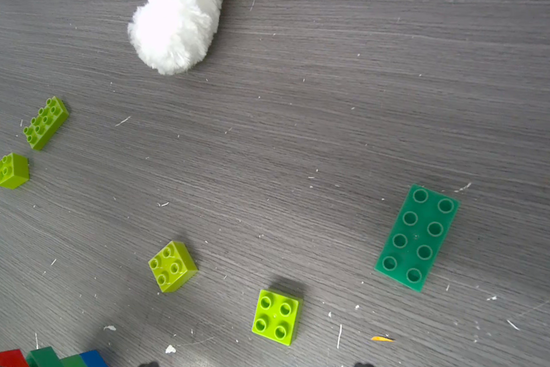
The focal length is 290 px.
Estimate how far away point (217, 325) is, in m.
0.263
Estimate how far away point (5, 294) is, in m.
0.375
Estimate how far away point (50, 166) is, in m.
0.388
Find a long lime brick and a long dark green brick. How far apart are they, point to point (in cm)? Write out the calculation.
Long lime brick: at (46, 123), depth ≈ 38.5 cm
Long dark green brick: at (417, 238), depth ≈ 20.0 cm
Difference across the image ≈ 41.2 cm
Depth difference = 38.5 − 20.0 = 18.5 cm
Distance = √(difference across the image² + depth difference²) = √(41.2² + 18.5²) = 45.2 cm
